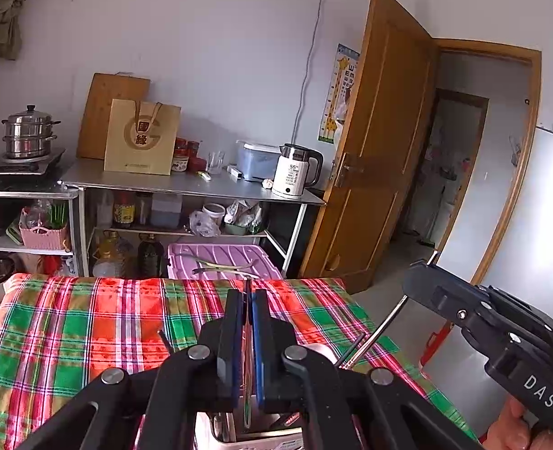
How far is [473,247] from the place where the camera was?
2.295 metres

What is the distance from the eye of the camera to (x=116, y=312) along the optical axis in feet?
1.357

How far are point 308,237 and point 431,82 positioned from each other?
4.461 ft

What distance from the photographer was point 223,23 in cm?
119.1

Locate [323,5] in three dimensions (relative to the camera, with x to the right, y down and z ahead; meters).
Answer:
(0.334, -1.366, 1.325)

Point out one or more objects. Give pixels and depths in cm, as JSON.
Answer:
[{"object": "plaid cloth", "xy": [80, 330], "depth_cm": 34.6}, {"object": "white kettle", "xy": [295, 171], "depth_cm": 123.8}, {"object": "purple lidded bin", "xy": [221, 262], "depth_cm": 136.4}, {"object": "steamer pot", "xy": [28, 133], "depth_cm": 74.9}, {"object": "paper bag", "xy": [141, 137], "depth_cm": 104.6}, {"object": "steel counter", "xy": [184, 185], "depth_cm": 112.0}]

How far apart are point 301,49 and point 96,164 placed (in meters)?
1.304

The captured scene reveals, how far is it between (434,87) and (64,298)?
7.195 feet

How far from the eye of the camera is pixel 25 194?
2.325ft

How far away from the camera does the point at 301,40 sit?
1399mm

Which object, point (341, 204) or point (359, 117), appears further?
point (341, 204)

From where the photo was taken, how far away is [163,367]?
0.221 ft

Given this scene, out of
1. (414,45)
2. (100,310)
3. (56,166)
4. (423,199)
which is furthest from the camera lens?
(423,199)

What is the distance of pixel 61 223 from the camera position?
0.873m

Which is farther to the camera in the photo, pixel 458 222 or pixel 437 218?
pixel 437 218

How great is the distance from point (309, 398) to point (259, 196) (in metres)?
1.182

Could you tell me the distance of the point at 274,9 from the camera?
4.103ft

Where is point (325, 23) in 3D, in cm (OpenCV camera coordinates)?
(34.2, -125.5, 139.3)
